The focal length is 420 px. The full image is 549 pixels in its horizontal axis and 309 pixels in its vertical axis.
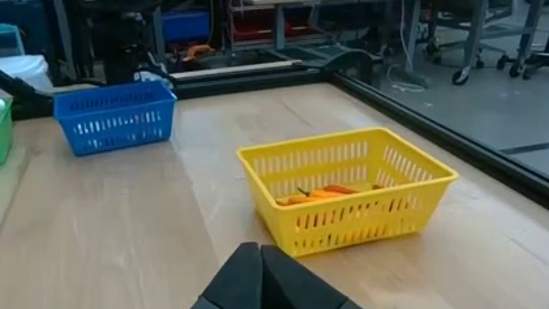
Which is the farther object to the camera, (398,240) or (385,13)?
(385,13)

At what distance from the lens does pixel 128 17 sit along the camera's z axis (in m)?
0.630

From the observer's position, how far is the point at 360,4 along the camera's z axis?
12.436 ft

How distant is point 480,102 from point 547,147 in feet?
2.620

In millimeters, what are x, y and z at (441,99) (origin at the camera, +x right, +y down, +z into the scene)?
(1198, -390, 3295)

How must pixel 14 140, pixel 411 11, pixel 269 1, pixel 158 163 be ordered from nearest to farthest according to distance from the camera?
pixel 158 163 → pixel 14 140 → pixel 269 1 → pixel 411 11

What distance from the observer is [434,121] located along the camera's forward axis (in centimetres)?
55.4

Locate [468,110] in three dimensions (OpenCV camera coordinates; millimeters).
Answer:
(1303, -292, 3087)

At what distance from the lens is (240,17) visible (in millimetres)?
3913

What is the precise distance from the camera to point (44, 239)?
0.352 meters

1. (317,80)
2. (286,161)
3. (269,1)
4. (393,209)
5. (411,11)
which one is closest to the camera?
(393,209)

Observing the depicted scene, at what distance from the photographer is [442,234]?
1.215 feet

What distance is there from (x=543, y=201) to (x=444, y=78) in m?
3.597

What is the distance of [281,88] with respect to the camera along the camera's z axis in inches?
30.51

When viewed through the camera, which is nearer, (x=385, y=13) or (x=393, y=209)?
(x=393, y=209)

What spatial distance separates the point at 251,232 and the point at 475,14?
372.9 cm

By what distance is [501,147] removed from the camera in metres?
2.537

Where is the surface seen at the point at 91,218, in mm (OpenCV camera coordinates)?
(-175, 61, 384)

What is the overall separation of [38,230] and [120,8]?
0.919 ft

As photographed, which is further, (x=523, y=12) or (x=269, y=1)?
(x=523, y=12)

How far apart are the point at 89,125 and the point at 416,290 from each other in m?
0.400

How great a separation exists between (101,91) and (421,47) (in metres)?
4.095

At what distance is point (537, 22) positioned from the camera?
369.7 centimetres
